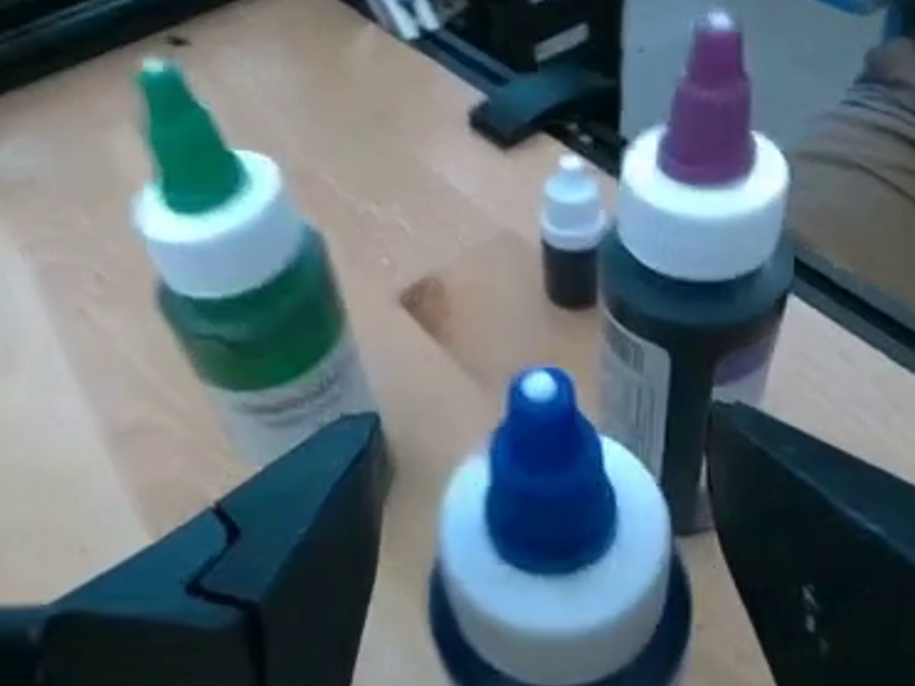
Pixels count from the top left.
Tell me how far into the scene the blue-tipped bottle seen at (561,583) sits, measured from the camera. Give it in centimeters.
Answer:
8
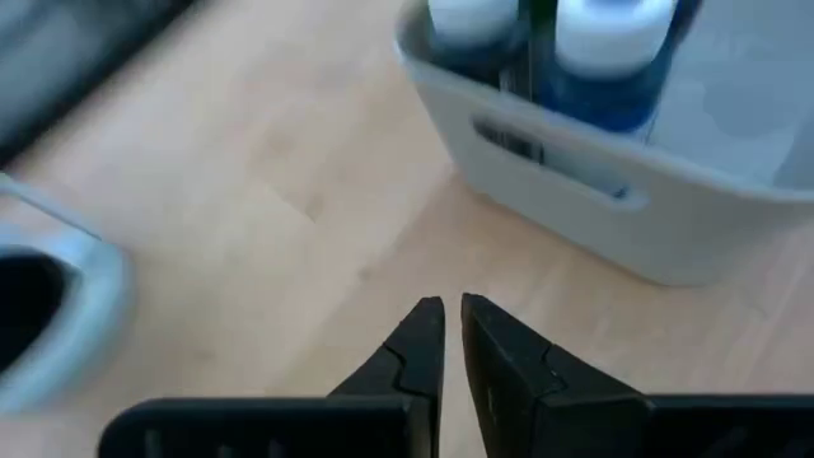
Tell me how far into the scene the white ribbed cap seen at (471,20) sits, measured from the camera. Give it in centimeters.
Answer:
13
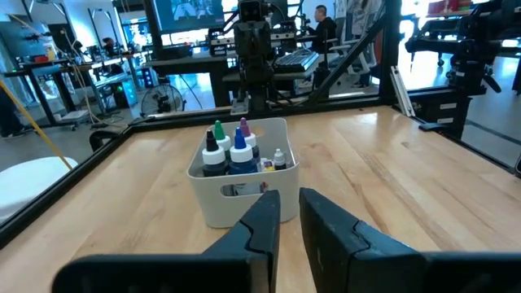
Tell me how far into the scene the small bottle seen at (216,166) sits, measured from the camera. Give it in centimeters.
Answer:
32
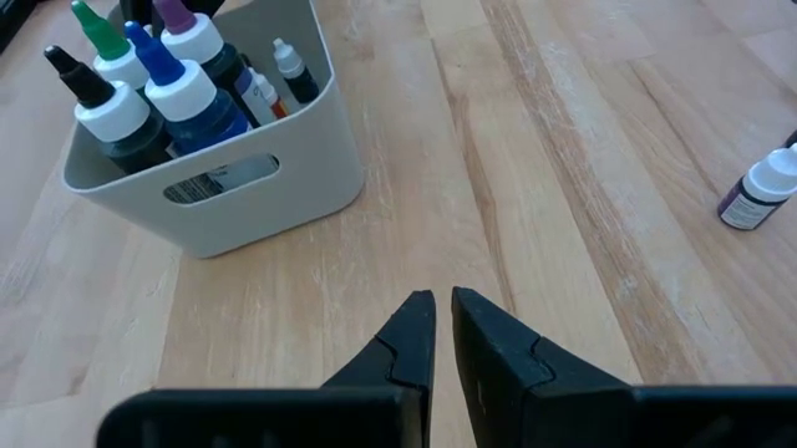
Tell me how far into the scene the small bottle seen at (765,188) sits, measured from the camera. Give it in centimeters.
Answer:
17
